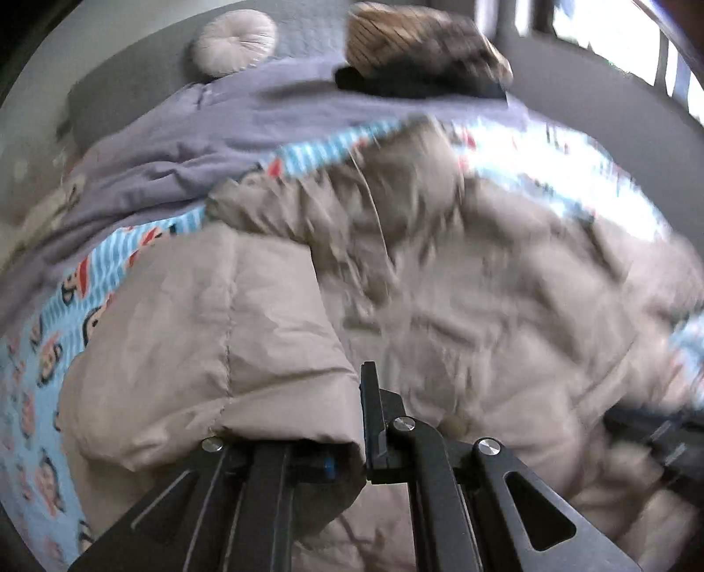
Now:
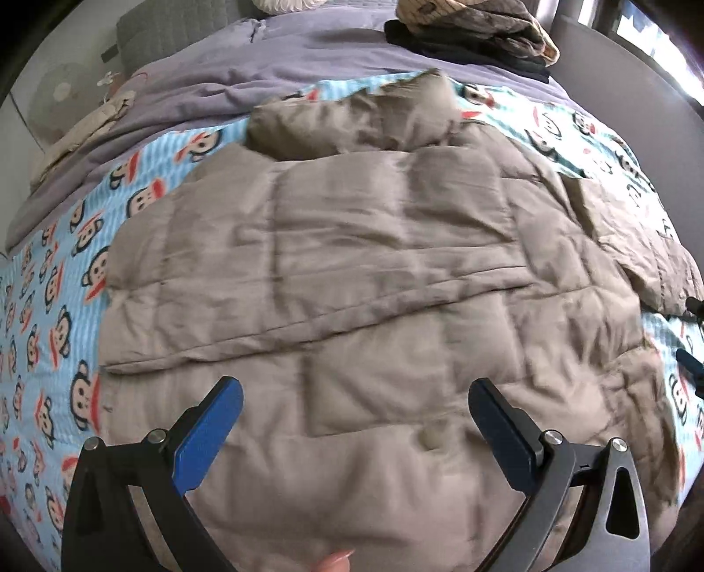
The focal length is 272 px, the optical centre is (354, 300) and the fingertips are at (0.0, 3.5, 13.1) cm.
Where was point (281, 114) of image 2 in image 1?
[243, 209]
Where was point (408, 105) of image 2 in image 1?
[407, 175]
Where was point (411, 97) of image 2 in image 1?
[407, 164]
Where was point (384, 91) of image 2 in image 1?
[364, 157]
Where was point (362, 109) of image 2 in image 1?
[348, 187]
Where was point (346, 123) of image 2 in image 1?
[334, 211]
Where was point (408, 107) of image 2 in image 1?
[408, 177]
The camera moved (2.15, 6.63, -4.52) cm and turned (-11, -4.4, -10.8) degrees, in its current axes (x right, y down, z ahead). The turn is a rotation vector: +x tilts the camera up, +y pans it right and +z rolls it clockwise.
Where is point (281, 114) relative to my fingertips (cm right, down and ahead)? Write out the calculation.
In image 1: (243, 209)
Lens distortion: too large to triangulate
Estimated depth ≈ 20.7 cm
Right of the camera ≈ -6.9 cm
Down from the camera ≈ -17.6 cm
Offset = (right, down, depth) - fingertips = (-6.9, -17.6, 20.7) - (0.0, 3.5, 13.1) = (-6.9, -21.1, 7.6) cm
Would closing now pinch that exact spot? no
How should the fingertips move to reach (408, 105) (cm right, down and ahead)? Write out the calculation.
In image 1: (407, 175)
Lens distortion: too large to triangulate
Estimated depth ≈ 20.6 cm
Right of the camera ≈ 5.1 cm
Down from the camera ≈ -18.4 cm
Offset = (right, down, depth) - fingertips = (5.1, -18.4, 20.6) - (0.0, 3.5, 13.1) = (5.1, -21.9, 7.5) cm
Would closing now pinch that exact spot? no
